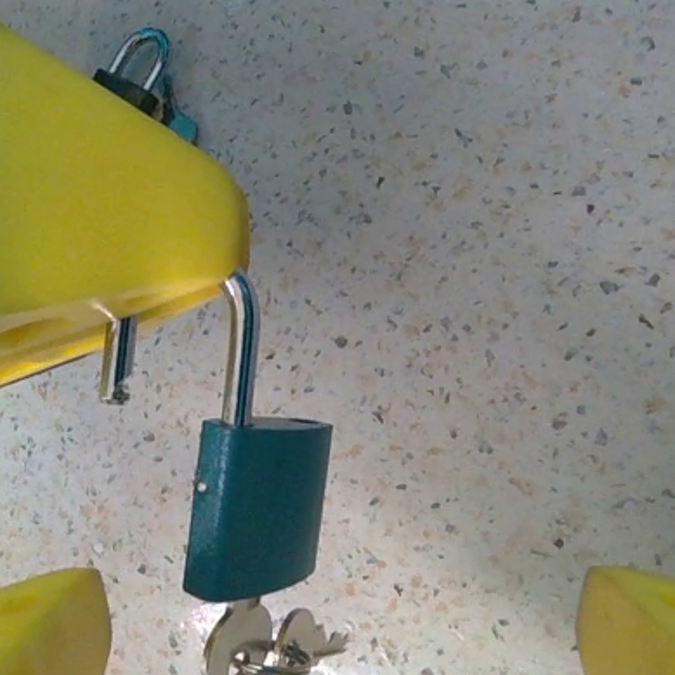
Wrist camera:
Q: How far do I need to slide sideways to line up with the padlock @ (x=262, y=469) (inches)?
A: 0.4 in to the left
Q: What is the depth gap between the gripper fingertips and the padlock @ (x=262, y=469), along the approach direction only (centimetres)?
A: 0.9 cm
